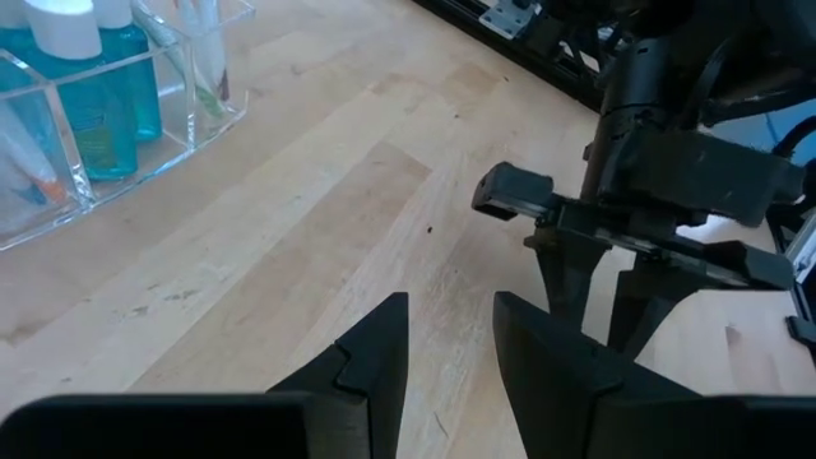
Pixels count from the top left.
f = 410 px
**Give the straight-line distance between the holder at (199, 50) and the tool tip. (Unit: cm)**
22.9

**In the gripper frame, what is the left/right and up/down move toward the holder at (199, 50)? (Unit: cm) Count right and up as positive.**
(-13.6, 7.5)

